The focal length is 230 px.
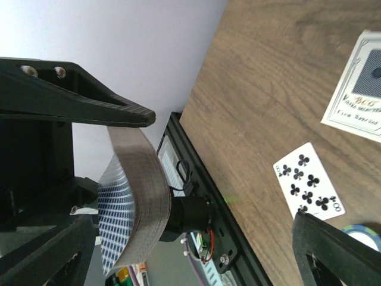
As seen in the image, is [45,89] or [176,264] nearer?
[45,89]

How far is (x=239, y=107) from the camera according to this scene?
0.39 metres

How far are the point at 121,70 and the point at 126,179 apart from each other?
19.38 inches

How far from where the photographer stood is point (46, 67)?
12.3 centimetres

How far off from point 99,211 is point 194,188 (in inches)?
13.75

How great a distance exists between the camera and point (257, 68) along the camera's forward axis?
36.2 centimetres

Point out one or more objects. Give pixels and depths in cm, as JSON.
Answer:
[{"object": "brown wooden tabletop", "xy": [267, 89], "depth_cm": 33.8}]

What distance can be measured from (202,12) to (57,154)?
0.47 m

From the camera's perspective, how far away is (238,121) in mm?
391

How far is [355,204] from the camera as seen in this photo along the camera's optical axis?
223 millimetres

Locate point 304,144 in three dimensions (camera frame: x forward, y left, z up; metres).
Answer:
(0.276, -0.138, -0.002)

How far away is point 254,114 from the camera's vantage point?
35.9 cm

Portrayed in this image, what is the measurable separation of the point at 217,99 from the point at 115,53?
0.24m

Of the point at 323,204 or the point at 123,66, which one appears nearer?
the point at 323,204

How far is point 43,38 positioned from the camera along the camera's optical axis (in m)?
0.44

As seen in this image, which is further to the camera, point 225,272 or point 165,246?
point 165,246

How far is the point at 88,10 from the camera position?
43.7cm

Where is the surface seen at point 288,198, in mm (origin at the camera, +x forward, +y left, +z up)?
(289, -125, -70)
